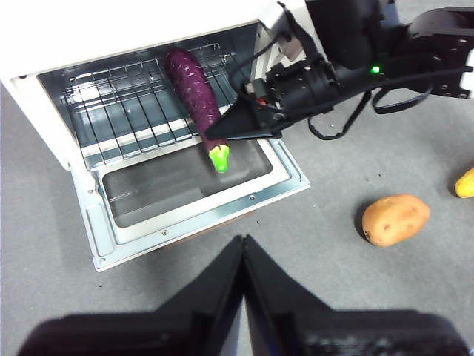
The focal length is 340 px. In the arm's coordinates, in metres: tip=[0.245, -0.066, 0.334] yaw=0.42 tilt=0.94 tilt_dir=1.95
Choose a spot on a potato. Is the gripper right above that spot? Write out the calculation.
Potato: pixel (397, 216)
Going straight down, the gripper lands at: (229, 355)
Error right in the picture ≈ 0.214 m
Error up in the picture ≈ 0.156 m
Picture right, in the arm's axes = (cos(yaw), sin(yaw)) = (cos(0.42), sin(0.42)) = (0.913, 0.408)
Picture up, in the arm's axes = (-sin(yaw), cos(yaw)) = (-0.408, 0.913)
Move = error right × picture right + error up × picture up = 0.214 × (0.913, 0.408) + 0.156 × (-0.408, 0.913) = (0.132, 0.230) m
Target = tip + move = (0.245, -0.066) + (0.132, 0.230) = (0.377, 0.164) m
Distance to move = √(0.132² + 0.230²) = 0.265 m
Lined up (within 0.02 m)? 0.265 ≥ 0.02, so no
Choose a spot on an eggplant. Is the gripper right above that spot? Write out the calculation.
Eggplant: pixel (185, 72)
Going straight down, the gripper lands at: (229, 355)
Error right in the picture ≈ -0.071 m
Error up in the picture ≈ 0.346 m
Picture right, in the arm's axes = (cos(yaw), sin(yaw)) = (cos(0.42), sin(0.42)) = (0.913, 0.408)
Picture up, in the arm's axes = (-sin(yaw), cos(yaw)) = (-0.408, 0.913)
Move = error right × picture right + error up × picture up = -0.071 × (0.913, 0.408) + 0.346 × (-0.408, 0.913) = (-0.206, 0.287) m
Target = tip + move = (0.245, -0.066) + (-0.206, 0.287) = (0.039, 0.221) m
Distance to move = √((-0.206)² + 0.287²) = 0.353 m
Lined up (within 0.02 m)? 0.353 ≥ 0.02, so no
